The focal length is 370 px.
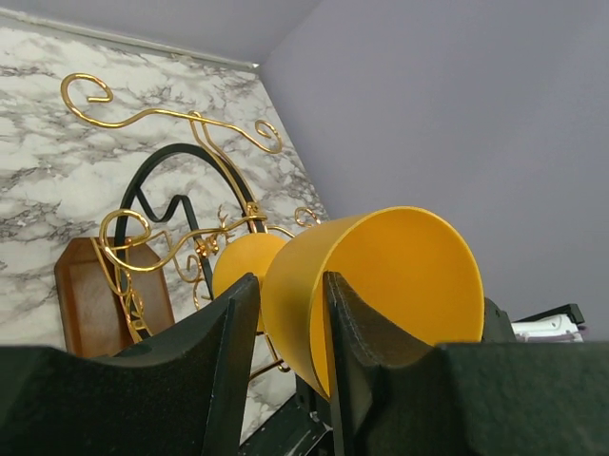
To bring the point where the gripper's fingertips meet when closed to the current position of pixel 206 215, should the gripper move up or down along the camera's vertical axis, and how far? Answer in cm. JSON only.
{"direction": "up", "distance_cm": 5.1}

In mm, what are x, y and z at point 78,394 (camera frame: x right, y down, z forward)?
(-21, 15, 35)

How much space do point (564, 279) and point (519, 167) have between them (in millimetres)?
241

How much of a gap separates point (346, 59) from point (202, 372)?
94.9cm

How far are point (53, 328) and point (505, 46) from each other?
87.5 cm

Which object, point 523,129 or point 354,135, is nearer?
point 523,129

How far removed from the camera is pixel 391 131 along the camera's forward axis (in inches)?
34.27

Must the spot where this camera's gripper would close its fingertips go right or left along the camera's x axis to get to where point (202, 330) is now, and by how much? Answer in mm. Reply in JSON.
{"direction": "left", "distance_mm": 18}

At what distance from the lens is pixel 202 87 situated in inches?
31.70

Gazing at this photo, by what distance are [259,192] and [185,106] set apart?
0.741 ft

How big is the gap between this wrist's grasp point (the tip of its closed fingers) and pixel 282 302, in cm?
1.0

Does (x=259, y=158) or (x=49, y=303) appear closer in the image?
(x=49, y=303)

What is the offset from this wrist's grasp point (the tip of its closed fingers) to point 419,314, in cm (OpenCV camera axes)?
(6.4, 2.4, 4.2)

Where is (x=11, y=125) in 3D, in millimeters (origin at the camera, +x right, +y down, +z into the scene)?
(-395, -143, 491)

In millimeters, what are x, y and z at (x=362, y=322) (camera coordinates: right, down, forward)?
(13, 22, 91)

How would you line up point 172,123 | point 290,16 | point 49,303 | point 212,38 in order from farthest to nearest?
point 290,16, point 212,38, point 172,123, point 49,303

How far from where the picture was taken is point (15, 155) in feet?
1.574

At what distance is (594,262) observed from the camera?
2.298ft

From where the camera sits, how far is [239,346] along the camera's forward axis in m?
0.095

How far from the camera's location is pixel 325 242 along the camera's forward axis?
14.1 cm

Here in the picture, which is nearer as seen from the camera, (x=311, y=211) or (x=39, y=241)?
(x=39, y=241)

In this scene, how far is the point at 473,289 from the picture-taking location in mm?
177

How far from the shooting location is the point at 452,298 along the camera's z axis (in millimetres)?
184

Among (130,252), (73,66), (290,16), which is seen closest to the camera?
(130,252)

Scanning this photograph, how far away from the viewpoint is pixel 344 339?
0.080 metres

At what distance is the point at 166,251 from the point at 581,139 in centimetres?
75.5

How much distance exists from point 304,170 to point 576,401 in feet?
3.152
